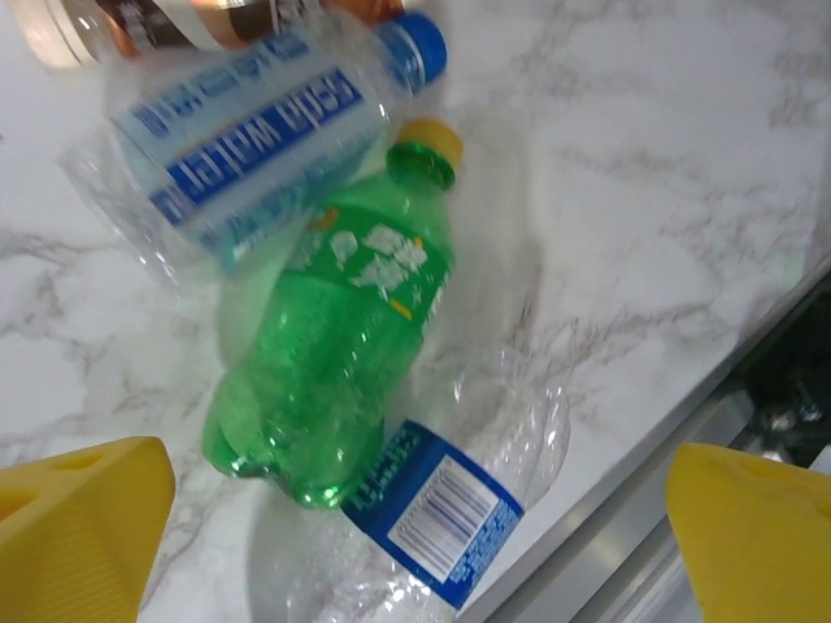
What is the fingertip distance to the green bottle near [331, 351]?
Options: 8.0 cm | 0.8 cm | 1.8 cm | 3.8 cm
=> 8.0 cm
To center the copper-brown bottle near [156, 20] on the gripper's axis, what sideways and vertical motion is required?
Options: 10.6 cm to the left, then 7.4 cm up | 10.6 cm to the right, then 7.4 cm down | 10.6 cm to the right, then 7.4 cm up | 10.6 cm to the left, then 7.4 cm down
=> 10.6 cm to the left, then 7.4 cm up
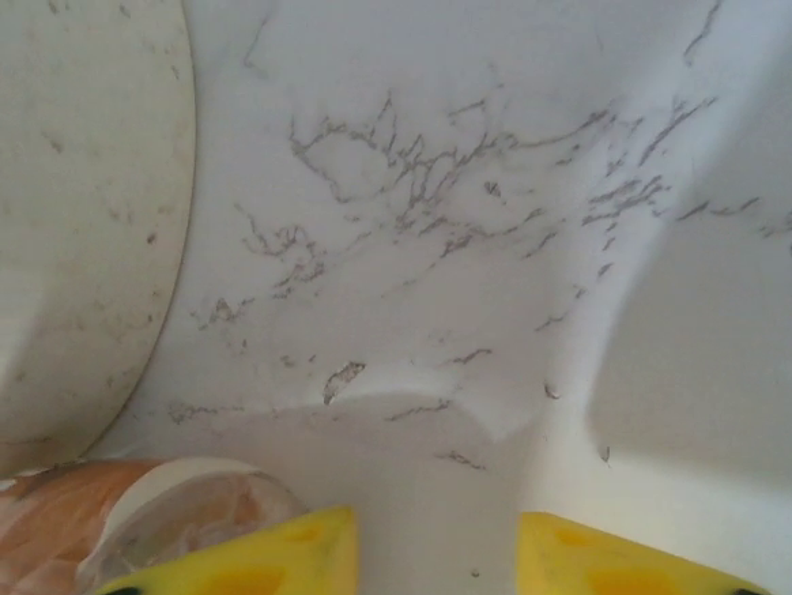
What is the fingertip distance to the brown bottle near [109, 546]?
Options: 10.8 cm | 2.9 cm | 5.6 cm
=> 5.6 cm
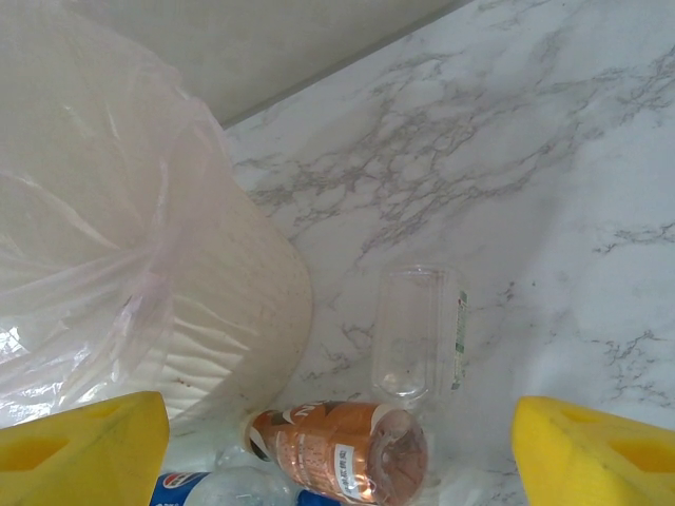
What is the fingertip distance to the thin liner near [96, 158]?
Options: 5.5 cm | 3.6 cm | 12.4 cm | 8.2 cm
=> 12.4 cm
